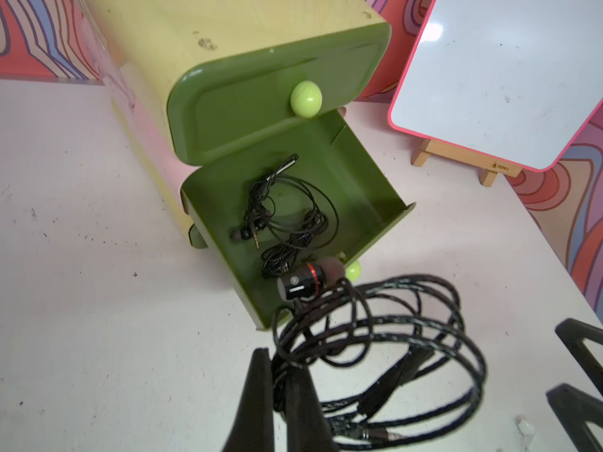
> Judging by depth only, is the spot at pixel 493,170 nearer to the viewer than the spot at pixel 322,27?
No
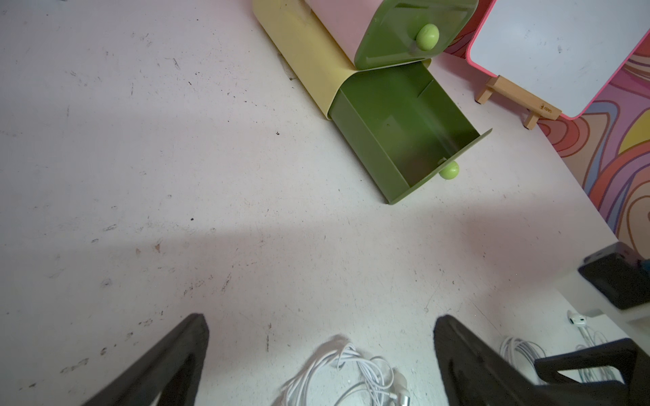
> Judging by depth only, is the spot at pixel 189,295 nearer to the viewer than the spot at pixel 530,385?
No
